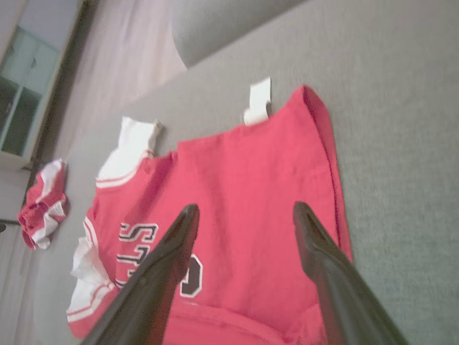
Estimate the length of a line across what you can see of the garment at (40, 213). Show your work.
True size ≈ 19.0 cm
Edges: (25, 241), (65, 171)
Size in the image = √((65 − 25)² + (241 − 171)²) = 81 px
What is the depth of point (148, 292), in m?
0.07
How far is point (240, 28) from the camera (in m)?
0.45
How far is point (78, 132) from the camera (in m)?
1.67
